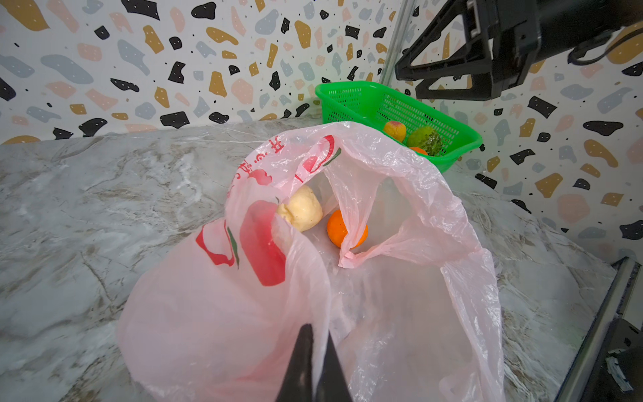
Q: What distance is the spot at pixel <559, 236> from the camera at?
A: 0.471 m
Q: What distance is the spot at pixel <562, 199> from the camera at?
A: 0.517 m
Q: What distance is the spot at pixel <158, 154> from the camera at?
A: 0.441 m
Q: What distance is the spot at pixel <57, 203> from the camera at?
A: 0.329 m
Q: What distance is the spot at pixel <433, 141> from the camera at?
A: 0.536 m
